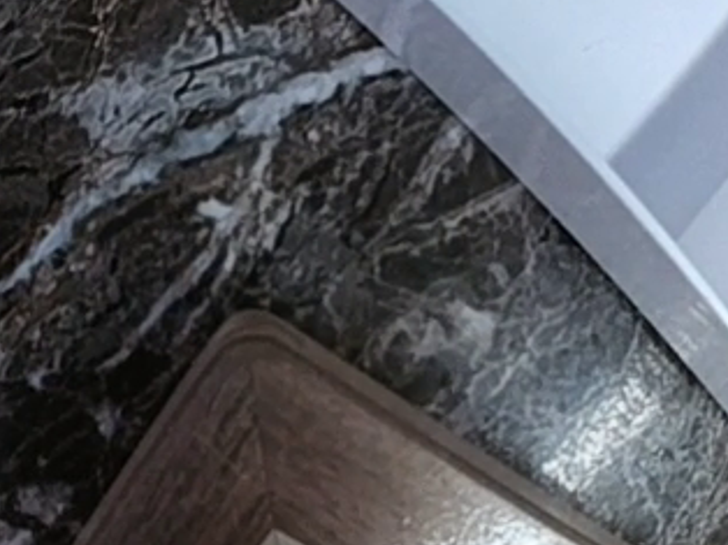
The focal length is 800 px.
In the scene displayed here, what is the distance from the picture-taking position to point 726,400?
5.14 inches

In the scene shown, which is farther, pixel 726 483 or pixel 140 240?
pixel 726 483

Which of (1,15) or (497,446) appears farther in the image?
(497,446)

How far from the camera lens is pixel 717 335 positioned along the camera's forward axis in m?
0.11

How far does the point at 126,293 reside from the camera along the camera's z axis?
0.412 feet

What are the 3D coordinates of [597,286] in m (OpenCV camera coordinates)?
(0.041, 0.002, 0.137)

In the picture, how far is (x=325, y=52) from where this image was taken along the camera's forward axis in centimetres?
12.5

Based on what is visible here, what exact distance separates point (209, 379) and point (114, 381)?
0.099ft

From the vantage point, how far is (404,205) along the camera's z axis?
0.427 ft

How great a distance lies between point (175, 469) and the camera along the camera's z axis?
0.345 ft

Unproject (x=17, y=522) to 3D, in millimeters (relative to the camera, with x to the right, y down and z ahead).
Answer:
(-62, 44, 128)

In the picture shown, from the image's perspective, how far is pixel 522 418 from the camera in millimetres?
138

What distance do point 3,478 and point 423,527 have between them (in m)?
0.07

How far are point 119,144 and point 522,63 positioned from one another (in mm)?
67

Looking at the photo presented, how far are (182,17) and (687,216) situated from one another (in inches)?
3.64

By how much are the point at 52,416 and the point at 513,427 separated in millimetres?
80

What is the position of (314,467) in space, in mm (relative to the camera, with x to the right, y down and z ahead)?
(-7, 27, 108)

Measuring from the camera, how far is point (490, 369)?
0.14 metres

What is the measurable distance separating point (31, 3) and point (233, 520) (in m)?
0.09

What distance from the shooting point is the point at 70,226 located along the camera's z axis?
0.12 meters
